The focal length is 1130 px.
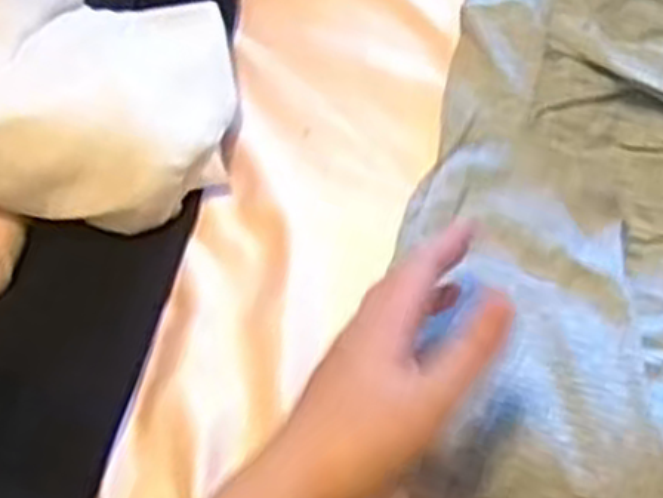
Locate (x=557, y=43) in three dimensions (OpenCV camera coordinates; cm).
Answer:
(13.1, -11.9, 64.6)

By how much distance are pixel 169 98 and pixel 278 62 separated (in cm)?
10.2

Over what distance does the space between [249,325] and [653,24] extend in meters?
0.289

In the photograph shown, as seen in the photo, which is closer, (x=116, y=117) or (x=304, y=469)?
(x=304, y=469)

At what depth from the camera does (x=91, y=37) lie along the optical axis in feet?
2.389

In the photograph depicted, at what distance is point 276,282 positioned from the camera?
0.654 metres

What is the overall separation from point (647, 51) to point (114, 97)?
0.313 metres

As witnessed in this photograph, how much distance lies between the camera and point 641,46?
25.04 inches

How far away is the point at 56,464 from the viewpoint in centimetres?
61.6

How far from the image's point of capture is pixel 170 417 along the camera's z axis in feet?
2.032

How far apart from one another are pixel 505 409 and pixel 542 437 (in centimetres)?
2.2

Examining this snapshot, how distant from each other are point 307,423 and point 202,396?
0.175m

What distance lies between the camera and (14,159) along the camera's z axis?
0.649m

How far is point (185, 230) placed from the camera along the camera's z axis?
26.89 inches

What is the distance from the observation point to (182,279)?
0.665m

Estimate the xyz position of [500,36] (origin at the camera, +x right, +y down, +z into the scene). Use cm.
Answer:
(10.3, -12.9, 67.8)

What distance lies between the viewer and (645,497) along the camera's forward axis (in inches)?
20.08

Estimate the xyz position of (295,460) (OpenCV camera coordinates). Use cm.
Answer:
(-1.3, 8.0, 44.3)

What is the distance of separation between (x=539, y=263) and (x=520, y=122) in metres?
0.097
